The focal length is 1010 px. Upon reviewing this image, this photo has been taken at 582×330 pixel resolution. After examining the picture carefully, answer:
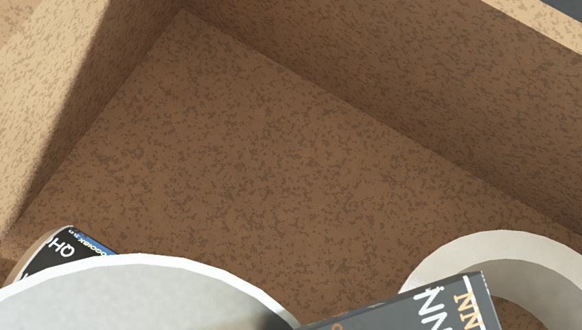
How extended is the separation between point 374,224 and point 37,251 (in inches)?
5.87

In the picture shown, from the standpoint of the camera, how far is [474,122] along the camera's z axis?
0.422 metres

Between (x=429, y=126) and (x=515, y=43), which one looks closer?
(x=515, y=43)

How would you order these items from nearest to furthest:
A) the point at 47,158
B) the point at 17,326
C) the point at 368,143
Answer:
the point at 17,326, the point at 47,158, the point at 368,143

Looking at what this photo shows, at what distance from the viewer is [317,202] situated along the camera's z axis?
17.54 inches

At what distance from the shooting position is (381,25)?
40.1 centimetres

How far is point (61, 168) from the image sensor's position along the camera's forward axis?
44.0cm

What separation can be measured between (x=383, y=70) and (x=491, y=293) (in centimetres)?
10.6

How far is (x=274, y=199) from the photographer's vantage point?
444 millimetres

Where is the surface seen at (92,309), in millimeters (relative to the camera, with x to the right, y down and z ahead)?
(-62, 45, 318)

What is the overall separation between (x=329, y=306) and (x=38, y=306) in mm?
154

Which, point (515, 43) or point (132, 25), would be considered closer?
point (515, 43)

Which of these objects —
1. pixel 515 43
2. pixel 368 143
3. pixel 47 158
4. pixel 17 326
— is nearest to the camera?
pixel 17 326

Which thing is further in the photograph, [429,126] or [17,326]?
[429,126]

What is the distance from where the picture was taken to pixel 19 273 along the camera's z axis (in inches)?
14.41

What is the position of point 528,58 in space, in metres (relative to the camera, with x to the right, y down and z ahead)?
(0.086, -0.039, 0.368)

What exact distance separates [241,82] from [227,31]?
0.026m

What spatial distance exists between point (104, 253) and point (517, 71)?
0.169 meters

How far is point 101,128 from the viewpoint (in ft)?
1.474

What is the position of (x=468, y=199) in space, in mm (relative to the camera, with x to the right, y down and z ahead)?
(79, 15, 453)

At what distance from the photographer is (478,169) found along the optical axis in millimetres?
452

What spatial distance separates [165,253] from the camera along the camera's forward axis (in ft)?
1.409

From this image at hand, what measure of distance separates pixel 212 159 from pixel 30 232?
8.4 cm
